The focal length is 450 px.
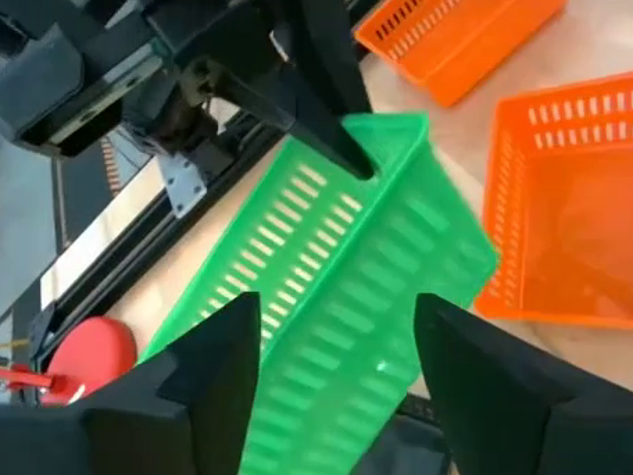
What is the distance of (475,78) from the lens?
368mm

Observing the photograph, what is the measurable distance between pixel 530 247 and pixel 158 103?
336 mm

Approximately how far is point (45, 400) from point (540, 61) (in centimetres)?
60.3

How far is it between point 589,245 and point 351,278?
0.745ft

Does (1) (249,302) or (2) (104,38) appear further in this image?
(2) (104,38)

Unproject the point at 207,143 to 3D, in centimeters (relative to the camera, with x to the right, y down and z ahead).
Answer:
(-11.9, -10.2, 48.7)

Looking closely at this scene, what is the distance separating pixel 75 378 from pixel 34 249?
2493mm

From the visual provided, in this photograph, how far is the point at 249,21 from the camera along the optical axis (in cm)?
13.9

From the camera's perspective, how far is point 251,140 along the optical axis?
1.618ft

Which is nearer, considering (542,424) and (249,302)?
(542,424)

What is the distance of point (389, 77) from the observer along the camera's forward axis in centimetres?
43.8

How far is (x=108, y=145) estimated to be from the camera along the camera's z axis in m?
2.513

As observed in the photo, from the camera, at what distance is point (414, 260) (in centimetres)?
13.8

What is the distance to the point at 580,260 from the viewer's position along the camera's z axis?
289 mm

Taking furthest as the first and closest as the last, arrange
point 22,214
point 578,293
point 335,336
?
point 22,214
point 578,293
point 335,336

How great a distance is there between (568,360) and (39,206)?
3123 millimetres

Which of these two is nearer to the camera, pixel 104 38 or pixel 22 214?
pixel 104 38

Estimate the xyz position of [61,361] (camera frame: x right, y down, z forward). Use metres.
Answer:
(-0.300, 0.146, 0.513)

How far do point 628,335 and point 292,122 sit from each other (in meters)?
0.234

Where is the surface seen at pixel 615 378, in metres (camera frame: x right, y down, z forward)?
(0.168, 0.079, 0.256)

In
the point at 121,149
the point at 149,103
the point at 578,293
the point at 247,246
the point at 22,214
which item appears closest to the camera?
the point at 247,246

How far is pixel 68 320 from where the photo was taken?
1.834ft

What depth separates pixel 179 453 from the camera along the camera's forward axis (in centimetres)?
5.4
